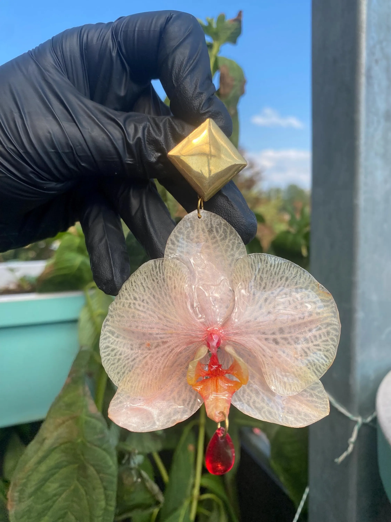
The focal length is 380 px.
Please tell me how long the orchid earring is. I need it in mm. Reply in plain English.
Along its longest axis, the orchid earring measures 131 mm.

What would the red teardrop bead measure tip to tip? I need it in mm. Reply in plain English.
The true length of the red teardrop bead, not its pixel size, is 18 mm.

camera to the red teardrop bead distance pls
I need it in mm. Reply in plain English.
From the lens, the red teardrop bead is about 143 mm away.

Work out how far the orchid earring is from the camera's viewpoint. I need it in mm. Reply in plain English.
The orchid earring sits 144 mm from the camera.

